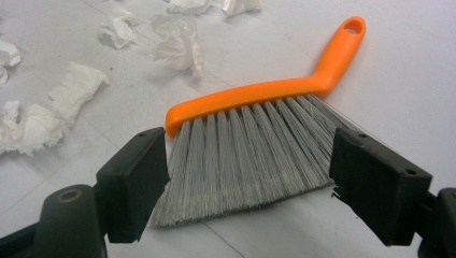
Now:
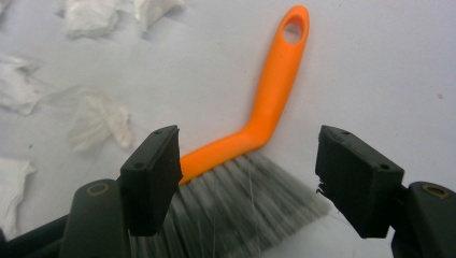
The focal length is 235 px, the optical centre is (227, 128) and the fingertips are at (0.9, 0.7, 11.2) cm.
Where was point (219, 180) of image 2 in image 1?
[281, 111]
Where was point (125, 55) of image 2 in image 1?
[208, 28]
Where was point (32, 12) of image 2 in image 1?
out of view
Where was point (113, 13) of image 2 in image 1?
[208, 1]
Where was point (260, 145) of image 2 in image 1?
[323, 91]
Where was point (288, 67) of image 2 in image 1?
[349, 47]
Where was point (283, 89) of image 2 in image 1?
[343, 61]
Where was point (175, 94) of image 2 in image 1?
[244, 57]
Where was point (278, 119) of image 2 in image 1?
[337, 83]
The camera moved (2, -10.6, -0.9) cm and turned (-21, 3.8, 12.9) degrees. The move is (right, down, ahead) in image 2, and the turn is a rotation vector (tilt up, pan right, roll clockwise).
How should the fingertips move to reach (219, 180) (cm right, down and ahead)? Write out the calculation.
Same point in image 1: (281, 111)
Lens distortion: small
Corrected for the turn = (281, 111) rotated by (21, -3.8, -12.9) degrees = (254, 8)
Parallax in y = 8 - 180 = -172 px
Pixels from centre = 8 - 128 = -120 px
Depth = (focal length * move down - pixels from centre * move ahead) / parallax = (235 * (-10.6) - (-120) * (-0.9)) / (-172) = (-2491 - 108) / (-172) = -2599 / (-172) = 15.1 cm
Right of the camera = (x - centre x) * depth / focal length = (219 - 227) * 15.1 / 235 = -0.5 cm
Down from the camera = (y - centre y) * depth / focal length = (180 - 128) * 15.1 / 235 = 3.3 cm
Offset = (right, down, depth) - fingertips = (-0.5, 3.3, 15.1) - (0.9, 0.7, 11.2) = (-1.4, 2.6, 3.9) cm
Is that point where the fingertips would close? no
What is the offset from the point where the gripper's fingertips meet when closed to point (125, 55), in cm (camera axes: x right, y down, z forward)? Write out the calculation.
Same point in image 1: (208, 28)
Lens distortion: small
Corrected for the turn = (208, 28) rotated by (21, -3.8, -12.9) degrees = (145, -89)
Parallax in y = -89 - 55 = -144 px
Pixels from centre = -89 - 128 = -217 px
Depth = (focal length * move down - pixels from centre * move ahead) / parallax = (235 * (-10.6) - (-217) * (-0.9)) / (-144) = (-2491 - 195.3) / (-144) = -2686.3 / (-144) = 18.7 cm
Right of the camera: about -8.2 cm
Down from the camera: about -5.9 cm
Offset = (right, down, depth) - fingertips = (-8.2, -5.9, 18.7) - (0.9, 0.7, 11.2) = (-9.1, -6.6, 7.5) cm
Is that point where the fingertips would close? no
